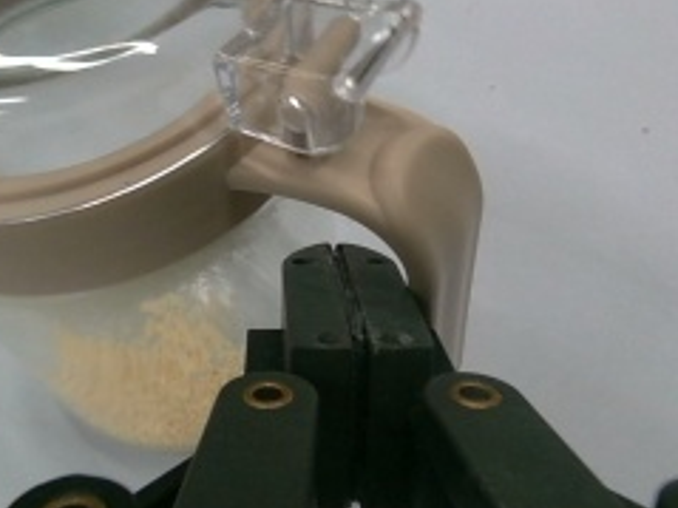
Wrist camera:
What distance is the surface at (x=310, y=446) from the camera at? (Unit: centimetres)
I'd estimate 6 centimetres.
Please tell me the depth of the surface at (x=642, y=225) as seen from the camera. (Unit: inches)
That's 7 inches.
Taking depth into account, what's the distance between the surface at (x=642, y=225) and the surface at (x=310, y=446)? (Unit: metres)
Somewhere around 0.15 metres.
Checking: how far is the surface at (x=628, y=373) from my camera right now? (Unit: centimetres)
It's 15 centimetres away.
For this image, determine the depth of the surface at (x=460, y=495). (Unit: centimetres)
It's roughly 6 centimetres from the lens.
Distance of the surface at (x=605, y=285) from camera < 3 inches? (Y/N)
N
